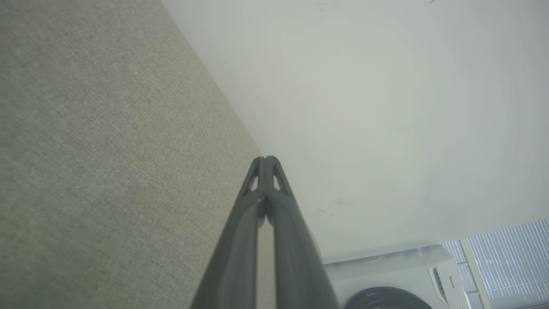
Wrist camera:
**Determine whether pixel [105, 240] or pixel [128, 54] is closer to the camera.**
Pixel [105, 240]

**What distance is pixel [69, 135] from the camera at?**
0.141 m

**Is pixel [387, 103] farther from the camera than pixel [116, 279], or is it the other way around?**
Pixel [387, 103]

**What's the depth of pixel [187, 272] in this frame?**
0.190 m

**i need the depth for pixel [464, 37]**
0.501 m

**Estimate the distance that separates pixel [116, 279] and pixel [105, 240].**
0.028 m

